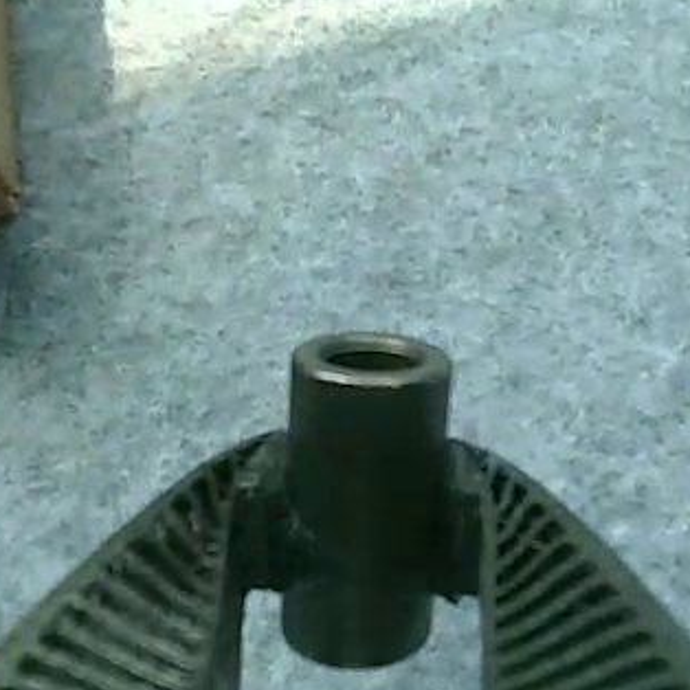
Looking at the picture, what's the actual width of the sleeve seen at (370, 407)? (Unit: millimetres) Leave out the unit.
18
Along its longest axis, how long is the sleeve seen at (370, 407)? (Unit: millimetres) Leave out the unit.
38
From where this photo was taken, how far away is the sleeve seen at (370, 407)? (Unit: millimetres) Leave out the unit.
105
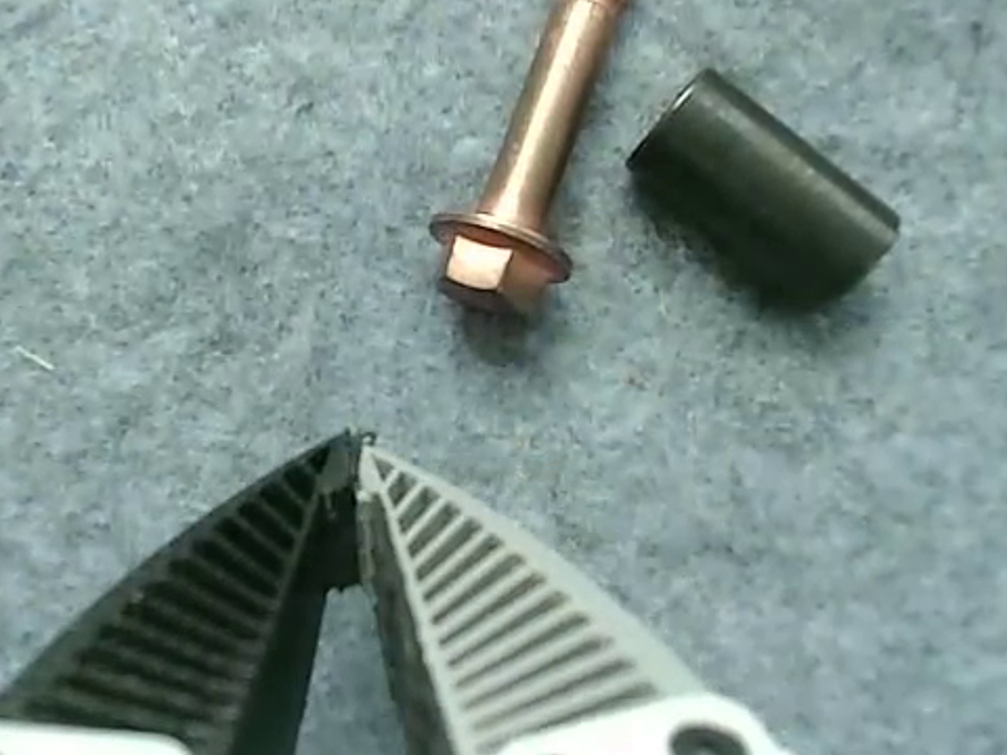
From where this photo was taken, how far away is the sleeve seen at (764, 189)? (Unit: millimetres) Leave out the unit.
127
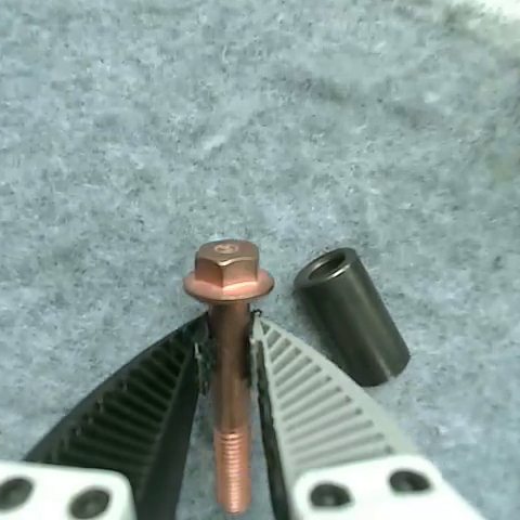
From where this photo was taken, how far away is the loose sleeve seen at (354, 314)? (Unit: millimetres) Leave out the unit.
124
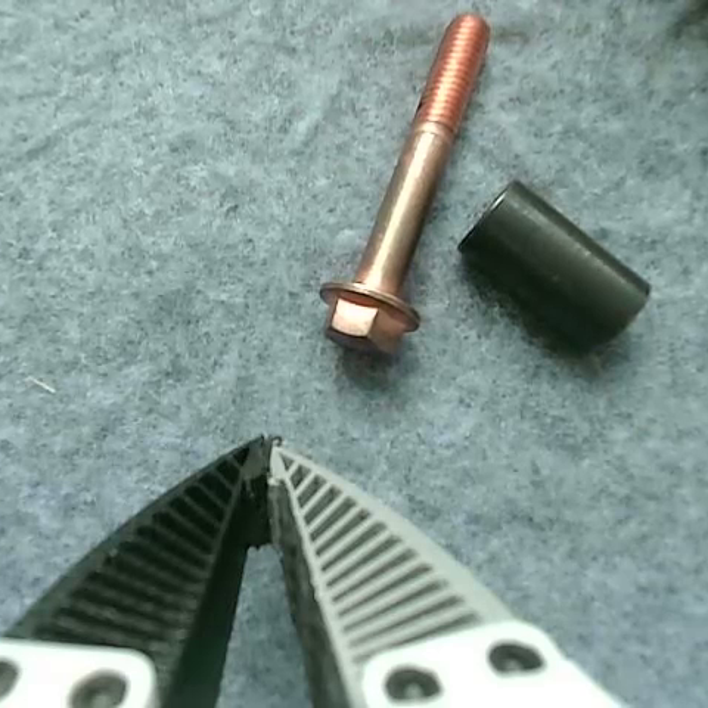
From where this photo was taken, how far away is the black sleeve seen at (556, 266)? (Unit: millimetres) Leave out the unit.
127
